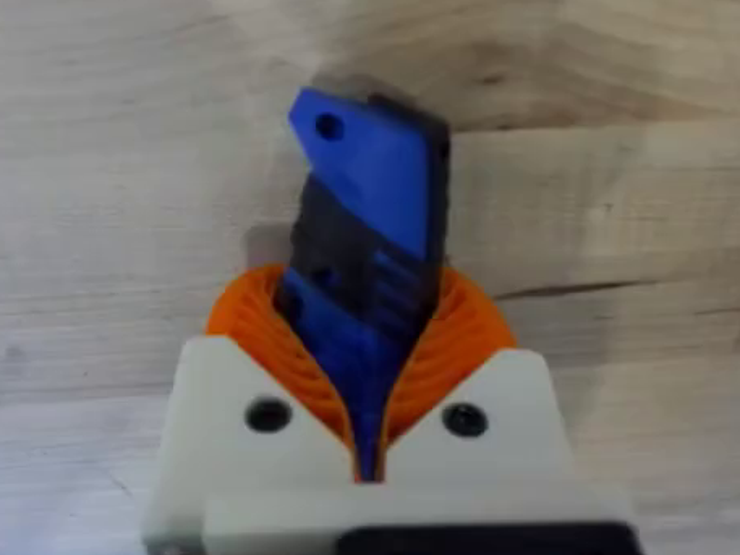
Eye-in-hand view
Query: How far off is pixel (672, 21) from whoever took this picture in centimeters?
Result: 18.2
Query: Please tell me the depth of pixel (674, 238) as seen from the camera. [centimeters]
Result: 21.2
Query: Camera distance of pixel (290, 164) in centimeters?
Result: 18.9
